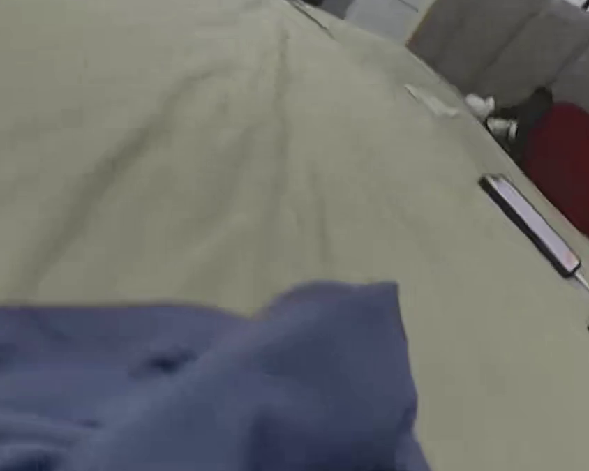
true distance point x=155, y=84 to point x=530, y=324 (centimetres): 33.0
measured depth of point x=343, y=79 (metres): 0.485
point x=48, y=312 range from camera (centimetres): 12.3
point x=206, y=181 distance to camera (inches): 8.5
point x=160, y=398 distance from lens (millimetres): 107
